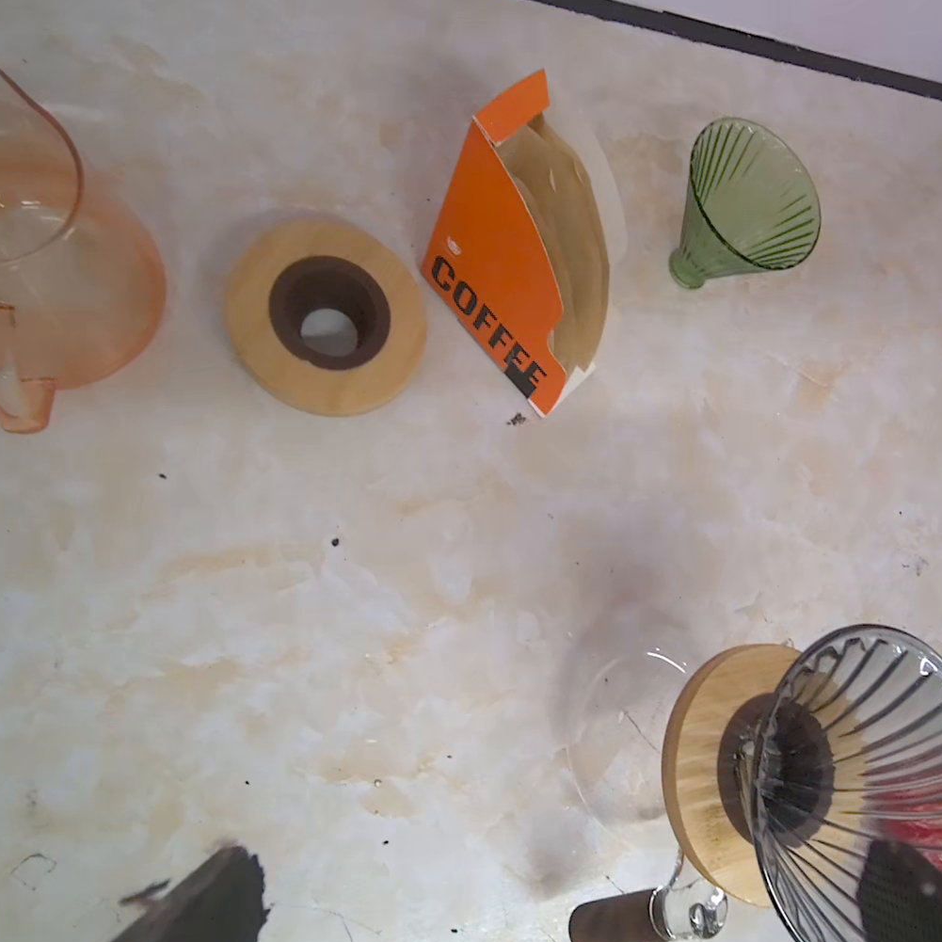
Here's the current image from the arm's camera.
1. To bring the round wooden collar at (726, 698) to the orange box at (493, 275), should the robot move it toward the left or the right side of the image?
left
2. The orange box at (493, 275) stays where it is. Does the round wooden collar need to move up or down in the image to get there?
up
